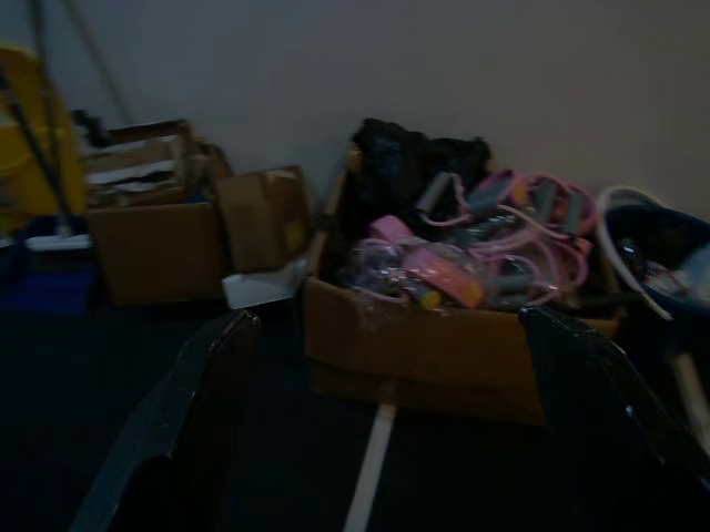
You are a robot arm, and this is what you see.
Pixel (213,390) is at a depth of 3 inches.
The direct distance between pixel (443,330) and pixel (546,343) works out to 13 inches.
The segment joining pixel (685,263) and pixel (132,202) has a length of 26 inches.
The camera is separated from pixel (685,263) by 21 inches.
